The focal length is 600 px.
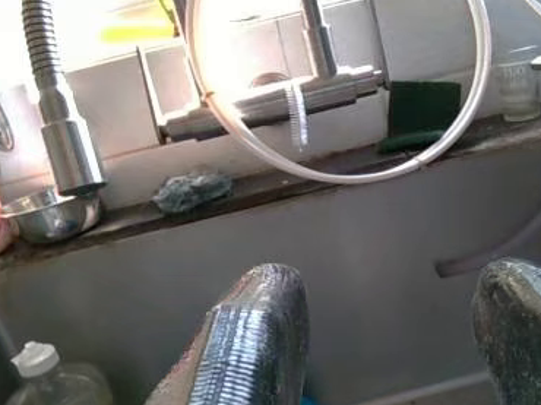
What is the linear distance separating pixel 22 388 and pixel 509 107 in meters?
0.46

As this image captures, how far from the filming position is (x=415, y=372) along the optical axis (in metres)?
0.52

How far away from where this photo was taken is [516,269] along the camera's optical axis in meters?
0.08

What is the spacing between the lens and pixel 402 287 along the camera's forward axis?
19.55 inches

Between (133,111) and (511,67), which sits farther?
(133,111)

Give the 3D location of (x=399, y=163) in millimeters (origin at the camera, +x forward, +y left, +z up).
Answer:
(467, -106, 32)

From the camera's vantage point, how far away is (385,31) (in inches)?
19.71

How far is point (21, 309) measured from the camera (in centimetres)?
50.9

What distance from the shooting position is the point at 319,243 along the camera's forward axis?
49.0 centimetres

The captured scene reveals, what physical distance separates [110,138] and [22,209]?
0.316 feet

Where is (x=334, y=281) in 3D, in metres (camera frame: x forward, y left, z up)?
(0.498, -0.056, -0.069)

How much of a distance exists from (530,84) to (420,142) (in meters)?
0.11

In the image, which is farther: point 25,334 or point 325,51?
point 25,334

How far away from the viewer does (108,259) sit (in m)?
0.50

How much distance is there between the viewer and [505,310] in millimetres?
81

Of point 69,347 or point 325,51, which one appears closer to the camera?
point 325,51

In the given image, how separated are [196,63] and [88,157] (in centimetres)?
18.9

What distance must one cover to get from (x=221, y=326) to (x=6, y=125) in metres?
0.51

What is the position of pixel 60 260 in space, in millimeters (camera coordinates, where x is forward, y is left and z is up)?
(498, 169, -49)

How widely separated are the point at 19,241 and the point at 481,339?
491 mm

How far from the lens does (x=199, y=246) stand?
0.49 meters
